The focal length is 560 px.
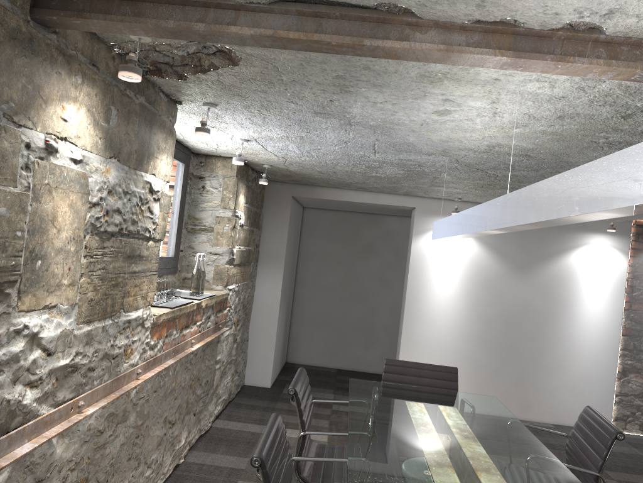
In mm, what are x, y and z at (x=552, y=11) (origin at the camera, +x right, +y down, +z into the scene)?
(581, -580, 1402)

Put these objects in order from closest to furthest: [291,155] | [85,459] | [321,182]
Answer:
[85,459] < [291,155] < [321,182]

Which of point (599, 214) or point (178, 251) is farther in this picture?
point (178, 251)

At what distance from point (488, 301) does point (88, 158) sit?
4.58 metres

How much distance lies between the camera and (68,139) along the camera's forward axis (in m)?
1.84

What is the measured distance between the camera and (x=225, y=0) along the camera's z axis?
157cm

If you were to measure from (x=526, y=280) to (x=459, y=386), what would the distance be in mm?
1274

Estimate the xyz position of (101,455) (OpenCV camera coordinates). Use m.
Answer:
(-0.94, 0.91, 2.37)

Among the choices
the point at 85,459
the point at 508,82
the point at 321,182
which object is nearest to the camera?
the point at 508,82

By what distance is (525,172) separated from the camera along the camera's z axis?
145 inches

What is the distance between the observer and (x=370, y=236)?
23.4ft

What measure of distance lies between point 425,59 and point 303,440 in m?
1.78

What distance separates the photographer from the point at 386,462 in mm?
2130

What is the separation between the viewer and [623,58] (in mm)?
1529

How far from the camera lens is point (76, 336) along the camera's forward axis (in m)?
2.04

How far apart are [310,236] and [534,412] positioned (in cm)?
330

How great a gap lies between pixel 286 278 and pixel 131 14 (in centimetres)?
464

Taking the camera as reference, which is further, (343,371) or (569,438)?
(343,371)

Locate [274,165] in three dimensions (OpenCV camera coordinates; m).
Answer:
(-0.40, -0.64, 4.70)

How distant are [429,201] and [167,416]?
3500 millimetres

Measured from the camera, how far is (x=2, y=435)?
1659 millimetres

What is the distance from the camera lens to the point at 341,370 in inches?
277

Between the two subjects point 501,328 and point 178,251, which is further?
point 501,328
